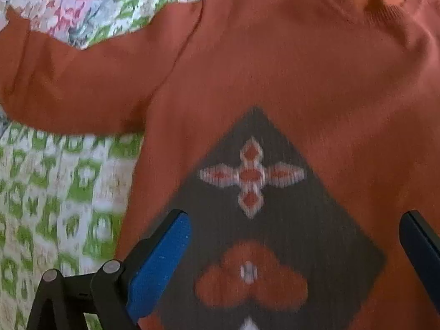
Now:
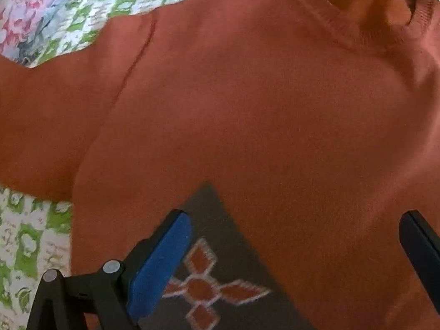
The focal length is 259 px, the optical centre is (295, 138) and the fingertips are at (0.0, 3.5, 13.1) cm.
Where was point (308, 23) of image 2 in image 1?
[323, 7]
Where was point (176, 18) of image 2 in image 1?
[220, 5]
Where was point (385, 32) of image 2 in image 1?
[383, 11]
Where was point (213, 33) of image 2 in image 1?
[251, 16]
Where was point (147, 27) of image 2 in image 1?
[197, 12]
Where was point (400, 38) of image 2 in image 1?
[395, 15]
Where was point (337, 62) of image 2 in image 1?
[347, 33]
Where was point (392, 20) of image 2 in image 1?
[388, 2]
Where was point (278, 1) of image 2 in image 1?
out of view
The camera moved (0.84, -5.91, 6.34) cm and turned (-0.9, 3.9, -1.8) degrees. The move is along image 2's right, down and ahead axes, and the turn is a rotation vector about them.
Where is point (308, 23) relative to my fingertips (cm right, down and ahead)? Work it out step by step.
Same point in image 1: (323, 7)
Lens distortion: too large to triangulate
Depth by eye ≈ 22.6 cm
Right of the camera ≈ 1.3 cm
Down from the camera ≈ -10.8 cm
From the fingertips = (right, down, depth) − fingertips = (1.3, -10.8, 22.6) − (0.0, 3.5, 13.1) = (1.3, -14.3, 9.5) cm
Between the fingers? no
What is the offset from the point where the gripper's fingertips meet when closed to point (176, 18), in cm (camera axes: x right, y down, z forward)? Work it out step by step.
Same point in image 1: (220, 5)
Lens distortion: too large to triangulate
Depth by eye ≈ 21.6 cm
Right of the camera ≈ -11.7 cm
Down from the camera ≈ -11.8 cm
From the fingertips = (right, down, depth) − fingertips = (-11.7, -11.8, 21.6) − (0.0, 3.5, 13.1) = (-11.7, -15.3, 8.5) cm
Between the fingers? no
